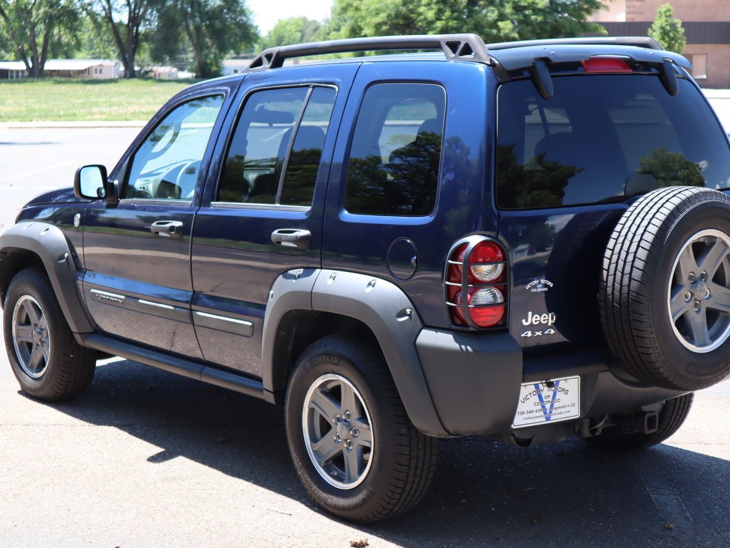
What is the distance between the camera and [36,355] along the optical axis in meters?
5.70

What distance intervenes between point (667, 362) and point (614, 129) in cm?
96

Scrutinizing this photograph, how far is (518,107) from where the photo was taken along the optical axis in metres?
3.53

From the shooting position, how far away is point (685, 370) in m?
3.48

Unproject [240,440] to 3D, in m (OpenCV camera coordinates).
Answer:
(-0.68, 0.90, 5.02)

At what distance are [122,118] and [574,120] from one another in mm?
39075

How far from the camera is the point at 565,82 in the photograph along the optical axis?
3.66 m

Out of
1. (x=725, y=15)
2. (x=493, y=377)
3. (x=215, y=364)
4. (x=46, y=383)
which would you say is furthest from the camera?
(x=725, y=15)

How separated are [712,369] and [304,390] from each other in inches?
65.7

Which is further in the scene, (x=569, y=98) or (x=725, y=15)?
(x=725, y=15)

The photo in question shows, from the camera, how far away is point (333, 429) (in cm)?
395

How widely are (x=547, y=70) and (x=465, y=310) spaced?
1.00m

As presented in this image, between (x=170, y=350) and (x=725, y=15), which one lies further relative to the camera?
(x=725, y=15)

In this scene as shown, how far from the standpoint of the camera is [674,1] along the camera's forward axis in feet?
230

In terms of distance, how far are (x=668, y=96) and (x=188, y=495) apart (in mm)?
2784

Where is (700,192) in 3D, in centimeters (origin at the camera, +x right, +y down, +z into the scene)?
(127, -31, 349)

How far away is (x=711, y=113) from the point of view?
4076mm

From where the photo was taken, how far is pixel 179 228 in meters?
4.57

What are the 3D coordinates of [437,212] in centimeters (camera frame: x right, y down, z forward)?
(27, -23, 347)

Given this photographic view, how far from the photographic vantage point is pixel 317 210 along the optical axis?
12.9 ft

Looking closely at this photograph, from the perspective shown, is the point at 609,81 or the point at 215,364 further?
the point at 215,364

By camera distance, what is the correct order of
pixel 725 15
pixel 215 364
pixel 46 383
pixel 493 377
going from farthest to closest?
1. pixel 725 15
2. pixel 46 383
3. pixel 215 364
4. pixel 493 377

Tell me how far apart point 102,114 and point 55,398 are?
39.8 m
